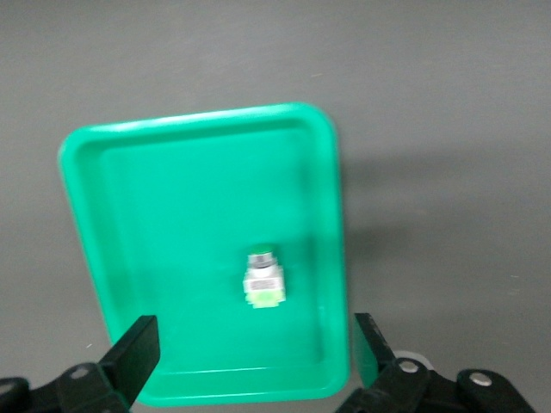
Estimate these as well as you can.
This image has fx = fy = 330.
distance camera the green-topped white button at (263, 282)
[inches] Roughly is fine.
approx. 14 in

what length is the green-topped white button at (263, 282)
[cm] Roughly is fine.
approx. 6 cm

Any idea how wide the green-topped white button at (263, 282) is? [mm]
approx. 39 mm

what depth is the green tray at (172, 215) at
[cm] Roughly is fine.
approx. 36 cm

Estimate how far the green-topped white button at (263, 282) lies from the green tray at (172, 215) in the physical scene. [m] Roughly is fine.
approx. 0.12 m

